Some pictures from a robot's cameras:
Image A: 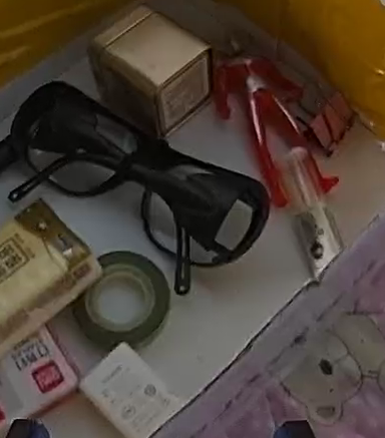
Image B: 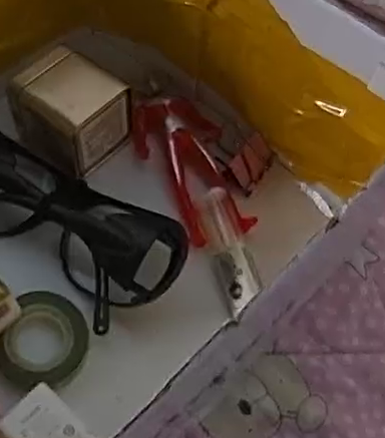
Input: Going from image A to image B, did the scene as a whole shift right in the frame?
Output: No
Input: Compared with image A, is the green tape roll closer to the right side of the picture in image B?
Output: No
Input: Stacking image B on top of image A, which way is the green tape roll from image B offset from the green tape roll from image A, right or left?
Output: Left
